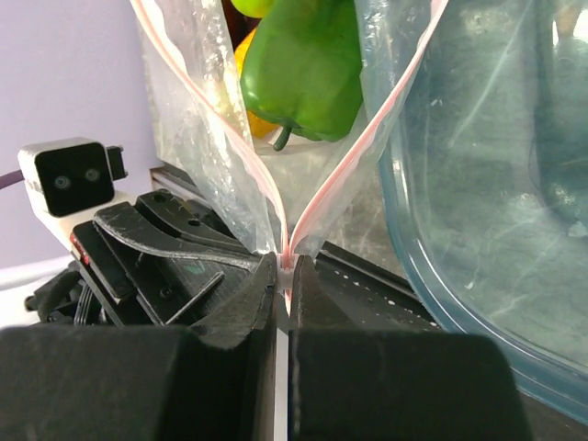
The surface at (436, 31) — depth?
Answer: 21 centimetres
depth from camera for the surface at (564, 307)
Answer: 19 centimetres
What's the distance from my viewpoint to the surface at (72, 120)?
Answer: 62 centimetres
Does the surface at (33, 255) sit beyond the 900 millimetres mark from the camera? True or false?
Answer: false
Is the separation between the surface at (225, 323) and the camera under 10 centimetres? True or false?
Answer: true
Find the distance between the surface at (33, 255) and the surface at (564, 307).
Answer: 78 centimetres
